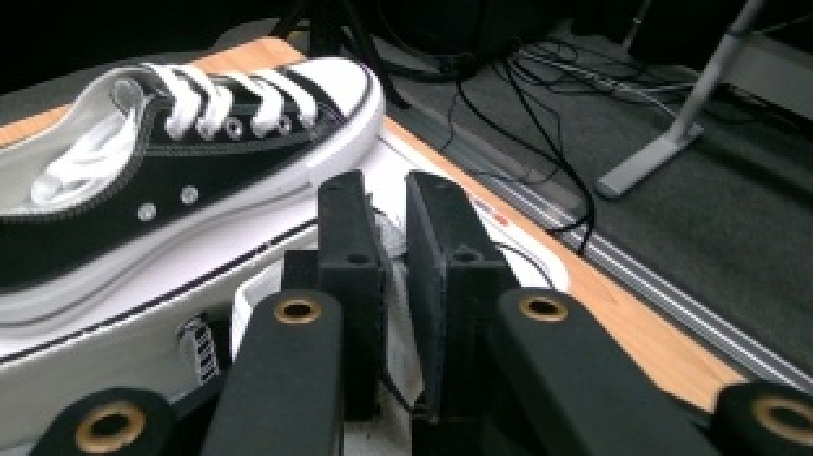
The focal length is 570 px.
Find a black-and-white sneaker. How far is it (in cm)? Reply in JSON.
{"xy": [178, 147], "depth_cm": 25.2}
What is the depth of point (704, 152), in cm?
175.0
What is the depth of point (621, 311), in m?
0.486
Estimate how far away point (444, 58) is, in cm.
192.4
